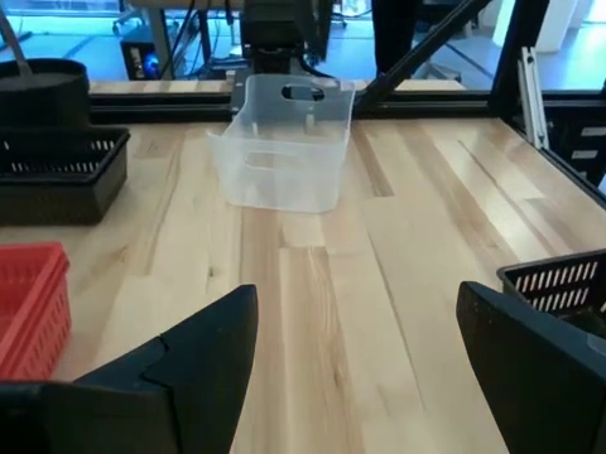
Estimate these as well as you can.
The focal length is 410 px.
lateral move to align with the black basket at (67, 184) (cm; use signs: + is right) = -24
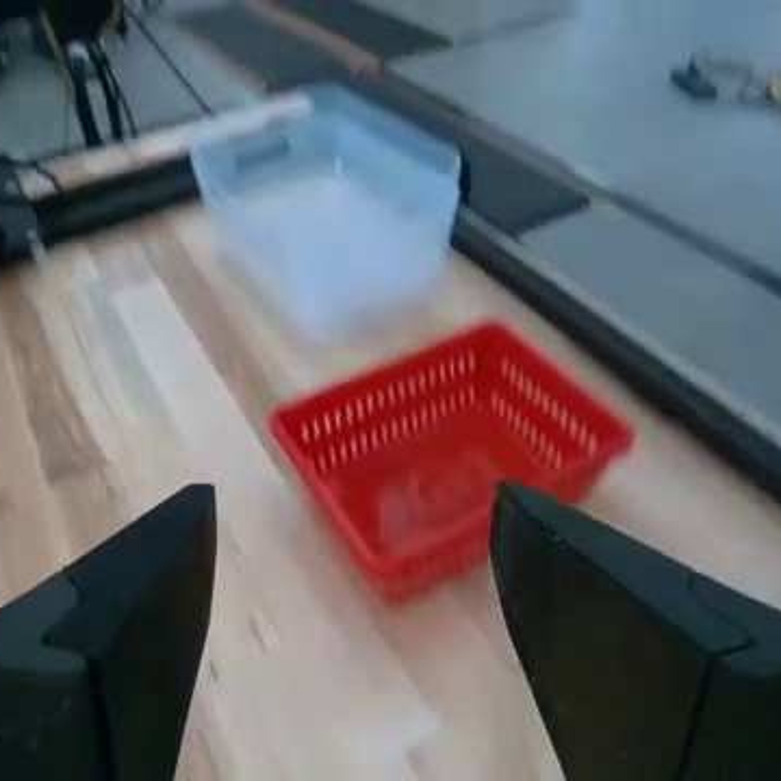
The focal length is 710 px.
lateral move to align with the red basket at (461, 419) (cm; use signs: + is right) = 9
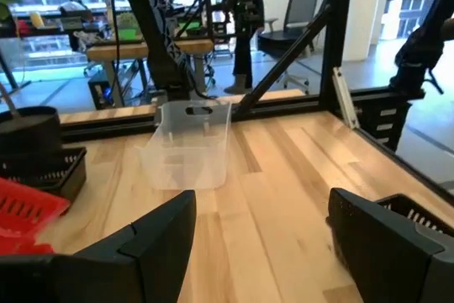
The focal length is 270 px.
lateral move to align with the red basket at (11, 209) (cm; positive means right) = -21
